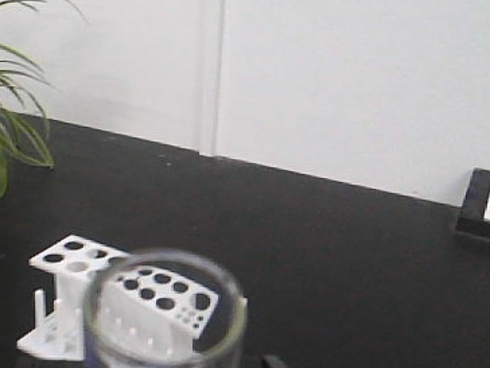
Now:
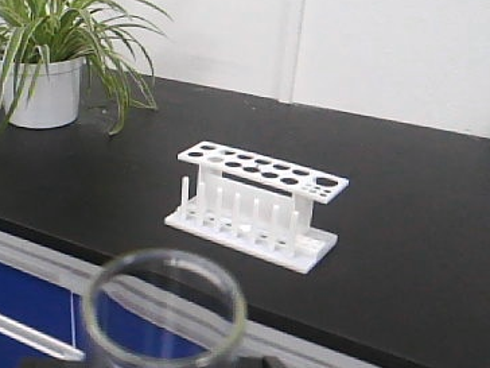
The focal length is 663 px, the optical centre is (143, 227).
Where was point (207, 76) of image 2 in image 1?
[120, 122]
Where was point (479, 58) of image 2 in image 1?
[427, 109]
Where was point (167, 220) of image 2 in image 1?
[20, 343]
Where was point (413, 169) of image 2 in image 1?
[349, 250]
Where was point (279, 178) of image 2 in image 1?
[154, 298]
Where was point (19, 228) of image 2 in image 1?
out of view
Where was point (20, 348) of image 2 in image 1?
out of view
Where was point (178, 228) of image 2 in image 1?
[34, 356]
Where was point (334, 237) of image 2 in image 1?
out of view
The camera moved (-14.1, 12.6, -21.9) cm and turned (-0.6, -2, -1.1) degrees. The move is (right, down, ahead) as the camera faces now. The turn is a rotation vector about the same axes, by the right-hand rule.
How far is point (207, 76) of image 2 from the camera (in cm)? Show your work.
Same point in image 1: (120, 122)
Lens distortion: small
With the camera's turn undone = (120, 122) rotated by (0.6, 2, 1.1) degrees = (145, 115)
Shift in x = 145 - 207 = -62 px
Pixels from centre = 145 - 143 = 2 px
Depth = (focal length · move right - pixels from centre · move ahead) / shift = (663 · (-14.1) - 2 · (-21.9)) / (-62) = (-9348.3 - (-43.8)) / (-62) = -9304.5 / (-62) = 150.1 cm
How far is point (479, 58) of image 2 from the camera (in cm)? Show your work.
Same point in image 1: (427, 109)
Lens distortion: small
With the camera's turn undone = (427, 109) rotated by (0.6, 2, 1.1) degrees = (458, 106)
Shift in y = 106 - 58 = 48 px
Pixels from centre = 106 - 227 = -121 px
Depth = (focal length · move down - pixels from centre · move ahead) / shift = (663 · 12.6 - (-121) · (-21.9)) / 48 = (8353.8 - 2649.9) / 48 = 5703.9 / 48 = 118.8 cm
